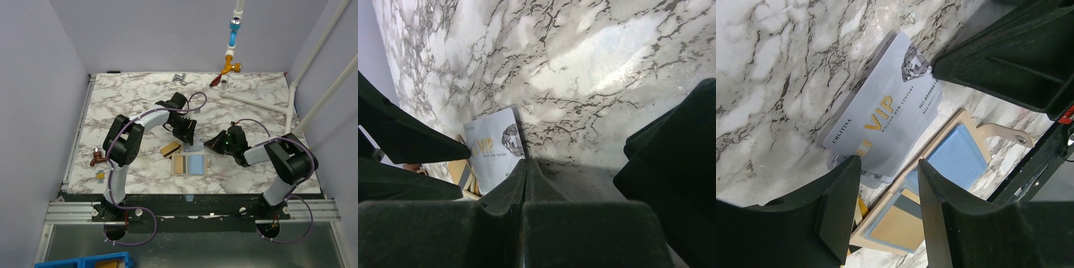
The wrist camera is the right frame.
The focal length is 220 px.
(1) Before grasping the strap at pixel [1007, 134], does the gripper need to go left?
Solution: nope
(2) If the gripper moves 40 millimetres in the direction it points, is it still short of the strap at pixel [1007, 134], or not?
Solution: yep
